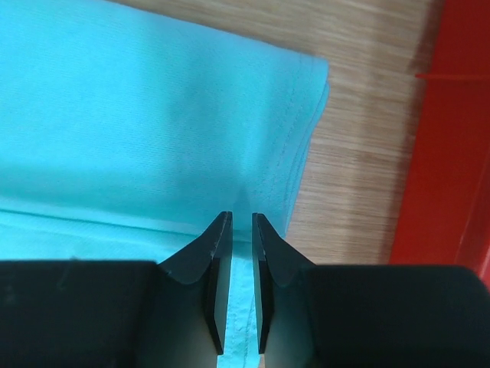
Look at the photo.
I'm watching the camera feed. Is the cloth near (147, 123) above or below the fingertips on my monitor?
above
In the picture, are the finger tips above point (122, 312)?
yes
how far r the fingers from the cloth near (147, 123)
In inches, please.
2.6 inches
